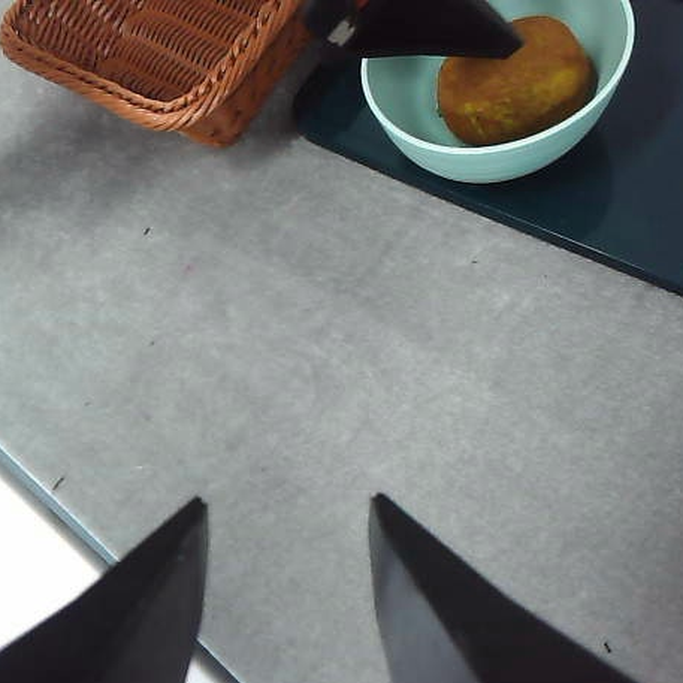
The sideways correction needed to align the end effector with the basket at x=192, y=68 is 0.061 m left.
In the end effector's own frame, reaching the bowl at x=398, y=82 takes a move of 0.058 m right, 0.078 m up and 0.272 m forward.
The TCP must translate sideways to align with the round orange-brown fruit at x=493, y=100, by 0.098 m right.
The tool-frame vertical offset from the gripper line to the round orange-brown fruit at x=493, y=100 comes out to 0.069 m up.
